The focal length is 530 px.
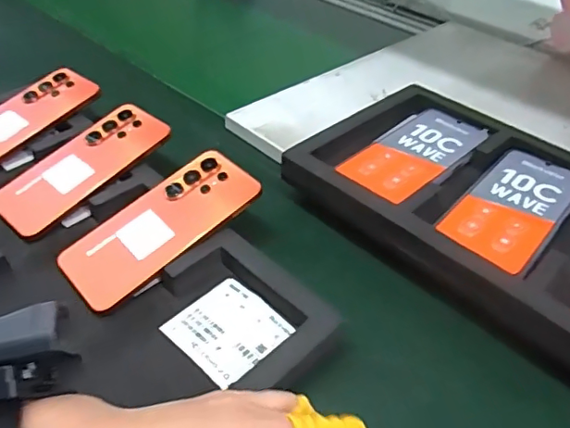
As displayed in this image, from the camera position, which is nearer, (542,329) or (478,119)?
(542,329)

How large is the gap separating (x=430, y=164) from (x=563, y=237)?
0.433 ft

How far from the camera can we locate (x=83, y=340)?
39.5 cm

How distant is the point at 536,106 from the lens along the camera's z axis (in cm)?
67.1

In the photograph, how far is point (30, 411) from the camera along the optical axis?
0.27m

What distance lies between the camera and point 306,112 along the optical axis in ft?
2.06

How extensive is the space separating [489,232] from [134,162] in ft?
1.09

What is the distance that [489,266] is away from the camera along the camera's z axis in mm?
413

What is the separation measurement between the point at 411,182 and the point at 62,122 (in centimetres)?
37.3

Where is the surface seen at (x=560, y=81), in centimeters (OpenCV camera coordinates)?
(37.4, -18.0, 73.1)

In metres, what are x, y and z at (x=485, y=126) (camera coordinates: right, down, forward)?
(0.211, -0.092, 0.566)

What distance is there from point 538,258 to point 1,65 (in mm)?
784

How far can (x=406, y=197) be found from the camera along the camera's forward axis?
1.534ft

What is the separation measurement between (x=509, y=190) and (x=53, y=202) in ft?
1.38

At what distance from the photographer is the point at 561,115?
0.66 m

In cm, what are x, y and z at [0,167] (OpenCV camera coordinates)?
(-29.4, -4.8, 54.8)

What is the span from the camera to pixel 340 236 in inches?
19.64

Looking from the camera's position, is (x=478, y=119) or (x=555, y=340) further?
(x=478, y=119)

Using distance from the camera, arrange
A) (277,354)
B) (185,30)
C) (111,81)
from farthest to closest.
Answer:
(185,30)
(111,81)
(277,354)

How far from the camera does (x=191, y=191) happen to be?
1.566 ft

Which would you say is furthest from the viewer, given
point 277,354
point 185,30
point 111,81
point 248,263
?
point 185,30

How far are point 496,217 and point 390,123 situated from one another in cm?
16.6

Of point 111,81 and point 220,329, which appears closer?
point 220,329
